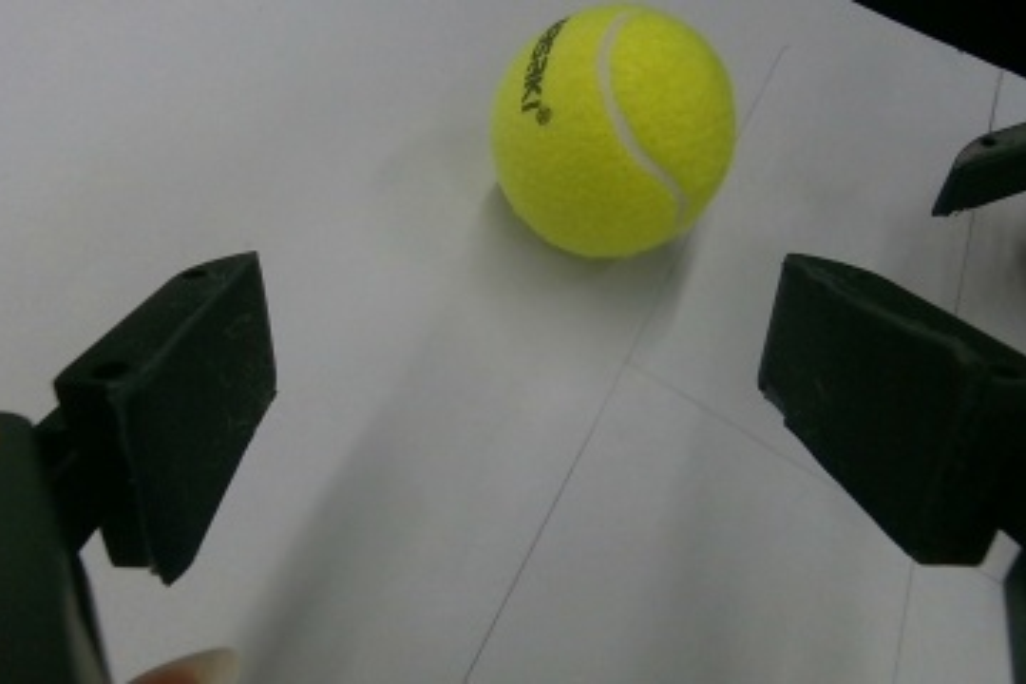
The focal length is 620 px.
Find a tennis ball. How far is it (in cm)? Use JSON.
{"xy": [614, 98], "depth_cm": 14.3}
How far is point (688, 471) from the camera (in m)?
0.167
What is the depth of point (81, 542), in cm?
6.8
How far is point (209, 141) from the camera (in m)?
0.192
